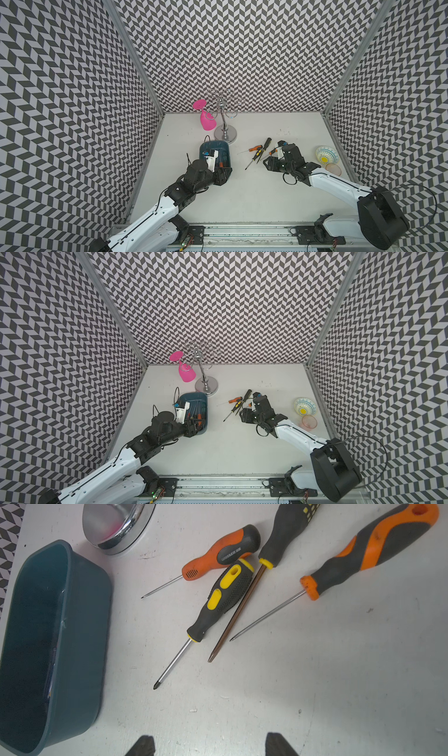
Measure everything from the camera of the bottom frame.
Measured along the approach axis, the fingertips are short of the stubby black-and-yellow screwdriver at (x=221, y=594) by 0.101 m.
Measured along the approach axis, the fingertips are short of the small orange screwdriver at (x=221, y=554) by 0.123 m.
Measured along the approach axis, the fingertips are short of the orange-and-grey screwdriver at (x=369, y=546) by 0.069 m.
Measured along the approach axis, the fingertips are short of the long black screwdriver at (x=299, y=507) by 0.106 m.
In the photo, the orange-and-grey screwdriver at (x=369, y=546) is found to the right of the gripper.
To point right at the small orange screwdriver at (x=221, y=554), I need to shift 0.022 m right and 0.065 m up.
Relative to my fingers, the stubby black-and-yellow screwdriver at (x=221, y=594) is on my right.
